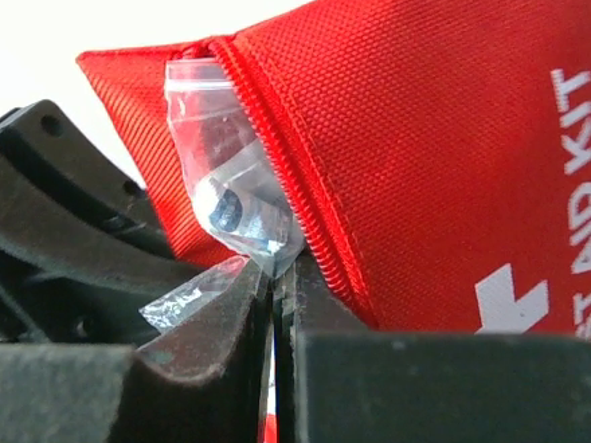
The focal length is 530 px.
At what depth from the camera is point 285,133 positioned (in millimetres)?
102

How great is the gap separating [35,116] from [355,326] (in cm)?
12.8

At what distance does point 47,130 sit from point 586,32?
0.512 feet

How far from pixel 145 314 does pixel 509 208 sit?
0.355 ft

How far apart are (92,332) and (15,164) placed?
0.186 ft

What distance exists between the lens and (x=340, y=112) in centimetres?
10.3

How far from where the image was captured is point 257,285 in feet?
0.37

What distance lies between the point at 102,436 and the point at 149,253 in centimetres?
13.4

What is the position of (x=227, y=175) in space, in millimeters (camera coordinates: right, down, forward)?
(-15, -10, 118)

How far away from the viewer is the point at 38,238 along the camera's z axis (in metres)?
0.15

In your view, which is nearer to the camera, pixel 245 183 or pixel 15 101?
pixel 245 183

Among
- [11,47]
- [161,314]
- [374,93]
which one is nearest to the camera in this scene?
[374,93]

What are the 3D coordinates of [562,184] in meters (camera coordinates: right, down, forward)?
(0.067, -0.009, 0.130)

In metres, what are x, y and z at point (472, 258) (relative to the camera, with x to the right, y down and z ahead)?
(0.041, 0.008, 0.121)

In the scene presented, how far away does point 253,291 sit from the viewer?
106 mm

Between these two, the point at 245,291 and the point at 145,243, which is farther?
the point at 145,243

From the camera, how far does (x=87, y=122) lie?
0.60m

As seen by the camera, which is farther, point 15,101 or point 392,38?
point 15,101

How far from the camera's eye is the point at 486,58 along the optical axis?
0.373 feet

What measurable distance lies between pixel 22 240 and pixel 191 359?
0.09m

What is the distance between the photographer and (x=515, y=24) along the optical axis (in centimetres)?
11.5

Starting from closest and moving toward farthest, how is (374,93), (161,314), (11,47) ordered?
(374,93)
(161,314)
(11,47)

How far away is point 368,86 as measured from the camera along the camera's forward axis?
10.4 centimetres
